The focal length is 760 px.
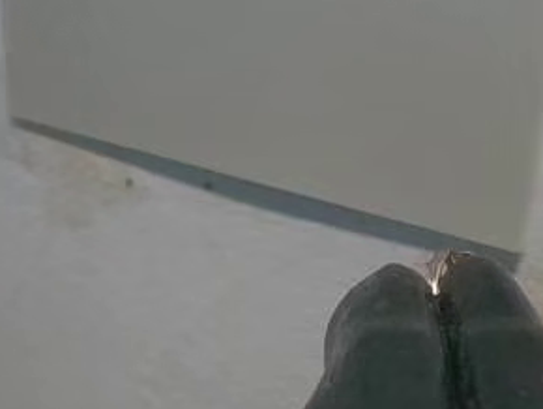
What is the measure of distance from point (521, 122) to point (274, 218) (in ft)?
0.391

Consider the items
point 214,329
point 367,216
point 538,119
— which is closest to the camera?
point 538,119

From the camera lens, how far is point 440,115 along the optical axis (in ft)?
0.877

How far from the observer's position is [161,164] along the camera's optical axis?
36.7cm

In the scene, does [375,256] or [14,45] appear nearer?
[375,256]

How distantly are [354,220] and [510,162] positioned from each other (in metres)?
0.071

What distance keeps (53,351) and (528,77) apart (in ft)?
1.080

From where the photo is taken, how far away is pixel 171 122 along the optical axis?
0.354m

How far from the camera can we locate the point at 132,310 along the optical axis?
1.334 ft

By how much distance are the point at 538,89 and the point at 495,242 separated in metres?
0.056

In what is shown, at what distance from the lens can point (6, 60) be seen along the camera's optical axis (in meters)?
0.423

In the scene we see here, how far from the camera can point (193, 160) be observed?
1.152ft

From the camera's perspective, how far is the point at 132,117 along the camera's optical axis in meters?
0.370

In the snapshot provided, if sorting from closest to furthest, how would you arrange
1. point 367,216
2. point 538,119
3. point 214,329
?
point 538,119 < point 367,216 < point 214,329

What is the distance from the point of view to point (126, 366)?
0.421 meters

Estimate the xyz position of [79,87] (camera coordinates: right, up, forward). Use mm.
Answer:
(-92, 56, 390)

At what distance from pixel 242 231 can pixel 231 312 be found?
42mm

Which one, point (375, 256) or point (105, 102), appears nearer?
point (375, 256)

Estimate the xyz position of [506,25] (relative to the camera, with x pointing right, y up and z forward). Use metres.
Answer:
(0.077, 0.058, 0.246)

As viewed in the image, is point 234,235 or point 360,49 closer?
point 360,49

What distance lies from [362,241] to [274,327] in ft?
0.223

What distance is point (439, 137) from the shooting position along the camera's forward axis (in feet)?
0.884

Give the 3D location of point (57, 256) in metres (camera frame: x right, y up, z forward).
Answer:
(-0.117, -0.029, 0.437)
